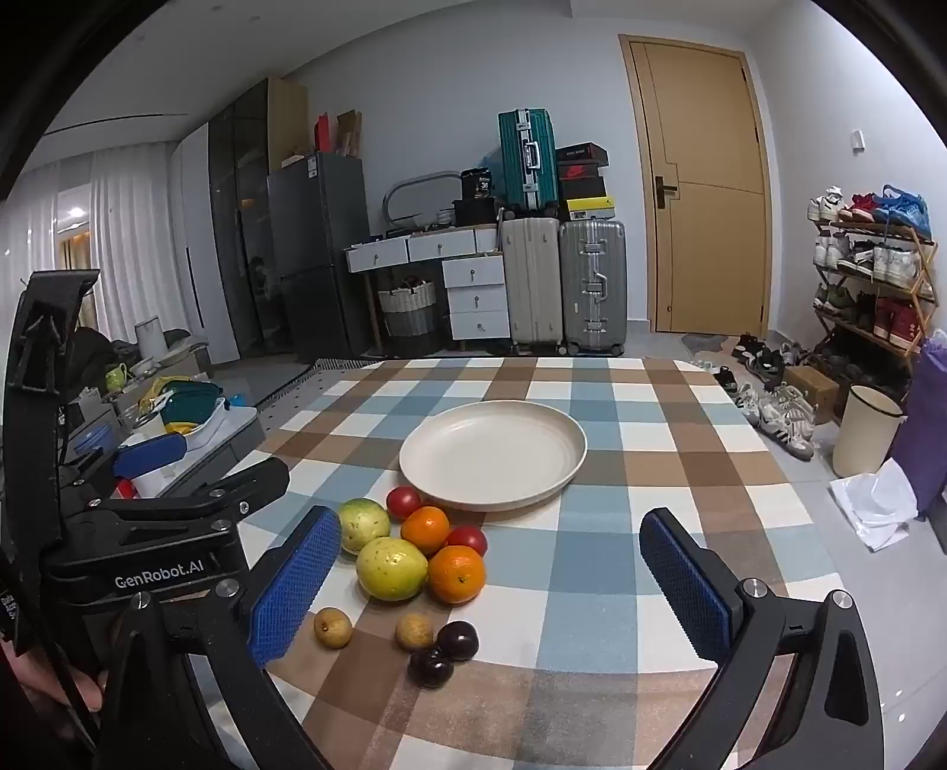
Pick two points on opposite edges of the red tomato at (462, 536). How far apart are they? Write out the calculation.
Real span: about 3.0 cm
Edge pixels: (449, 532), (487, 544)
Apparent span = sqrt((487 - 449)^2 + (544 - 532)^2) = 40 px
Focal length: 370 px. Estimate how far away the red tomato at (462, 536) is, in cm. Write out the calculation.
Distance = focal length * real span / apparent span = 370 * 3.0 / 40 = 27.8 cm
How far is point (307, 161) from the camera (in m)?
1.678
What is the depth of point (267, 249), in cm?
215.6
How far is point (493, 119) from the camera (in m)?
1.810
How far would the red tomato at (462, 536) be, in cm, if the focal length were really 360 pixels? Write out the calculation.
Distance = focal length * real span / apparent span = 360 * 3.0 / 40 = 27.0 cm
